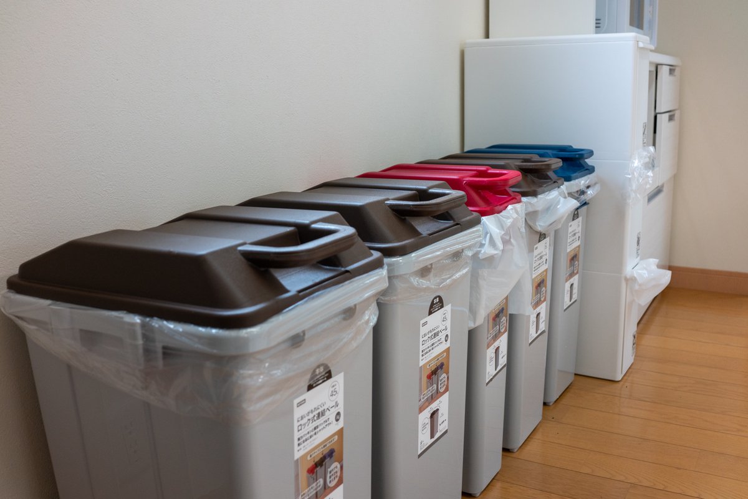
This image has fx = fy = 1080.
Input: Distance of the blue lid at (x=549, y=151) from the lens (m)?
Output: 2.15
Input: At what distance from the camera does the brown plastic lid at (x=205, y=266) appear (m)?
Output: 1.25
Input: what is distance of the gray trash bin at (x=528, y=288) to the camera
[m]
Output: 1.88
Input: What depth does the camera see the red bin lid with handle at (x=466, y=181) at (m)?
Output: 1.75
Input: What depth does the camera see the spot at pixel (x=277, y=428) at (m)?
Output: 1.30
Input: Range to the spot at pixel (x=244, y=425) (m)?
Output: 1.27
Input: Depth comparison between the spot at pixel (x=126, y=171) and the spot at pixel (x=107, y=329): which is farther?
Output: spot at pixel (x=126, y=171)
